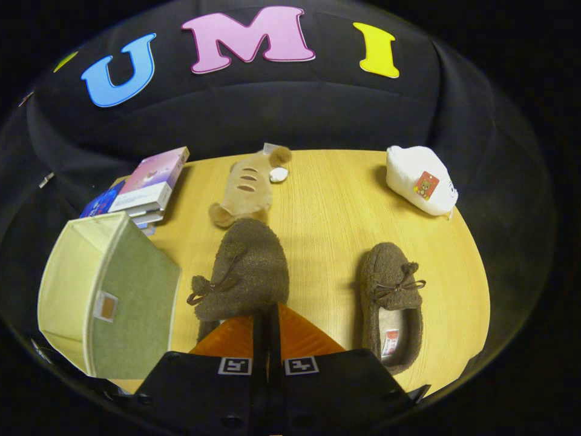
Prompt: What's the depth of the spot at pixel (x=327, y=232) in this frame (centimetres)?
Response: approx. 37.9 cm

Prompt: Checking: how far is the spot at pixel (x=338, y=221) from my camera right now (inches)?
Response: approx. 15.6 in

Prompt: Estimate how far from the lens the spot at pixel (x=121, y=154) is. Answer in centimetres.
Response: approx. 53.8 cm

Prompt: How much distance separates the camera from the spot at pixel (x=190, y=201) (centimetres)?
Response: approx. 45.4 cm

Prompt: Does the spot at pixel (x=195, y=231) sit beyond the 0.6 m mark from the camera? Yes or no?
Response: no

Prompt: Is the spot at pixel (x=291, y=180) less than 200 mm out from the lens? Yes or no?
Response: no

